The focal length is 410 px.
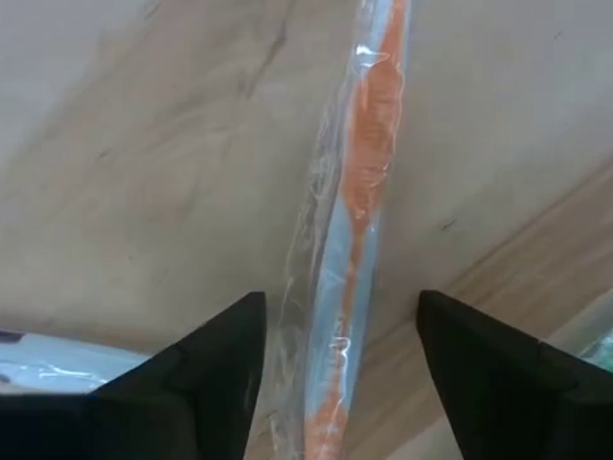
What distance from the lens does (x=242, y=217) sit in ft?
0.32

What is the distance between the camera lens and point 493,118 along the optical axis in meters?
0.09

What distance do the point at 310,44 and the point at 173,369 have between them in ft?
0.23

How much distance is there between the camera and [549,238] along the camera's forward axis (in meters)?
0.10

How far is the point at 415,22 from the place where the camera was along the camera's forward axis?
8.8 cm

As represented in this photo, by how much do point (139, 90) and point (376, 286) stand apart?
0.233ft

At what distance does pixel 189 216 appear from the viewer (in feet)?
0.32

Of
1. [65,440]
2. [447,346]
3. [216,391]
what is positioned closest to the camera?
[65,440]

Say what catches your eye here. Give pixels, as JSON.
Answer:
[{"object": "clear wrapper", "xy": [363, 192]}]

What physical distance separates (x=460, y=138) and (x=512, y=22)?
0.086 ft

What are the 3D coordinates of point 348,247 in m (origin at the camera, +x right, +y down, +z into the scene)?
(0.010, 0.004, 0.097)

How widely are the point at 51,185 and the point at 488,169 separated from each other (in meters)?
0.10

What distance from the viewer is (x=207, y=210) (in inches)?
3.87

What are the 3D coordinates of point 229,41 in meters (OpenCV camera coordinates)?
(-0.017, -0.041, 0.091)

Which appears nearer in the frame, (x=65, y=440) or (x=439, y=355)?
(x=65, y=440)

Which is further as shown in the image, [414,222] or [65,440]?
[414,222]

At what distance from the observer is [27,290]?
10.4 cm

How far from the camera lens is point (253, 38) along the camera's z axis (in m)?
0.09
